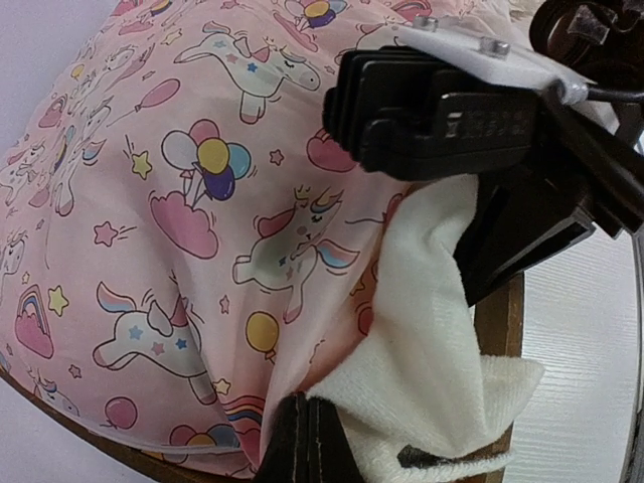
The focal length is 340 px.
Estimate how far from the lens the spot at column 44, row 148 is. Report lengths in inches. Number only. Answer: 7.2
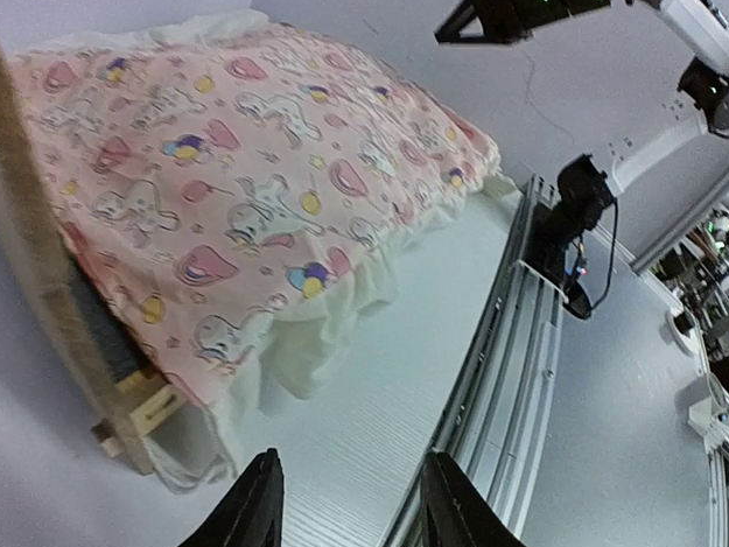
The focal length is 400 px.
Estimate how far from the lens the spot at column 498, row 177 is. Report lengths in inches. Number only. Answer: 24.9
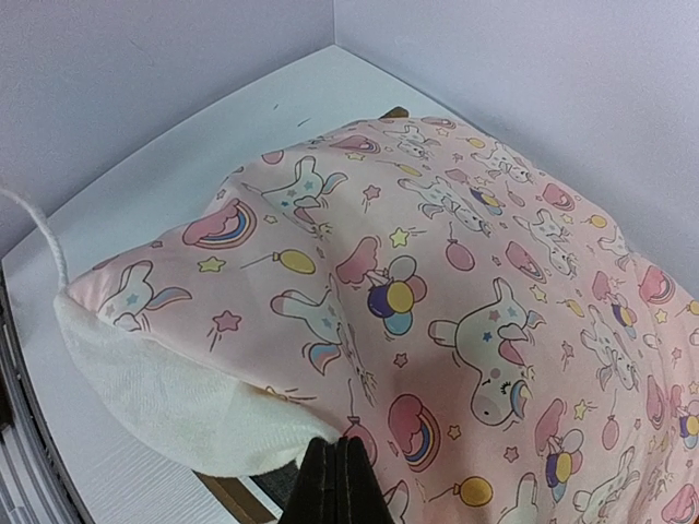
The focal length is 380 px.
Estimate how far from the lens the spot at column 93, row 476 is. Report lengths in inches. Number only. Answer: 11.7
